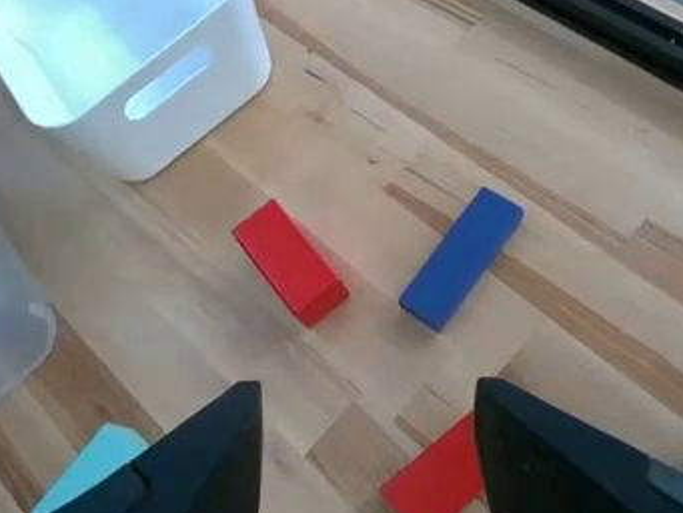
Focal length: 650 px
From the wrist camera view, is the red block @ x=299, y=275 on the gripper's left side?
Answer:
Yes
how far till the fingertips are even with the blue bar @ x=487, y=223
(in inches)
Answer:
8.9 in
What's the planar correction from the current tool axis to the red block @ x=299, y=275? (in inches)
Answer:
Left by 0.8 in, down by 2.0 in
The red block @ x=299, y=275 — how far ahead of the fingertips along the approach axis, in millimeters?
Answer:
216 mm
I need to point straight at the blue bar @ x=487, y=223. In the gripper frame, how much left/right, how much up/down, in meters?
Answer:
Right by 0.076 m, down by 0.026 m
